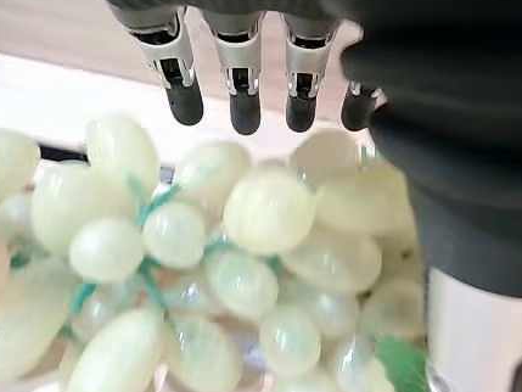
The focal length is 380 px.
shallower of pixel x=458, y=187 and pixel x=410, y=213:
pixel x=458, y=187
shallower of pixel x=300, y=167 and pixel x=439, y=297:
pixel x=439, y=297
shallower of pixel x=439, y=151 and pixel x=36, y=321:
pixel x=439, y=151
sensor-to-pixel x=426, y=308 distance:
8.0 centimeters
